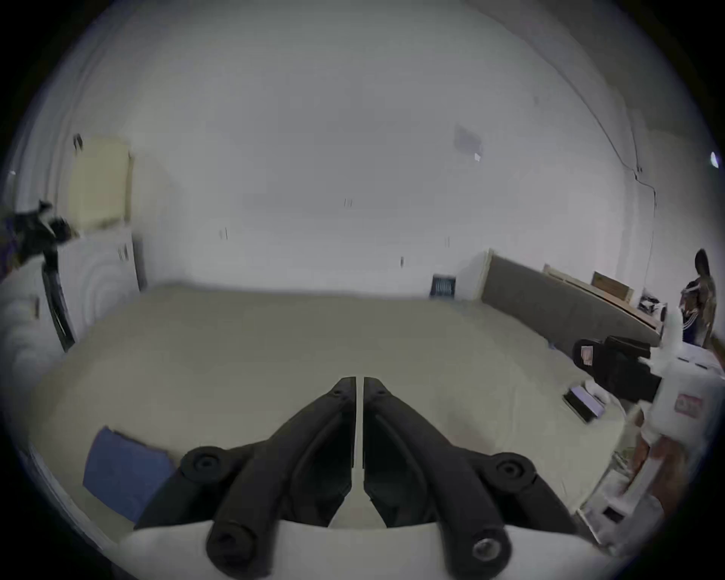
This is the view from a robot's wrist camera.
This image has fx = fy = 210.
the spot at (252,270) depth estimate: 1.02 meters
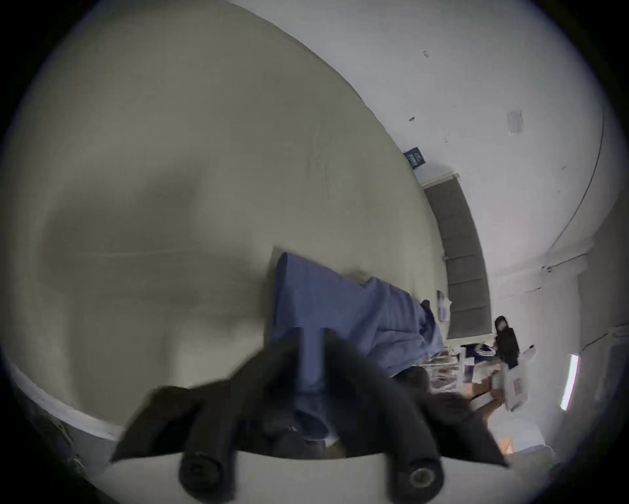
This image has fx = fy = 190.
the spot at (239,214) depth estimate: 0.15 meters
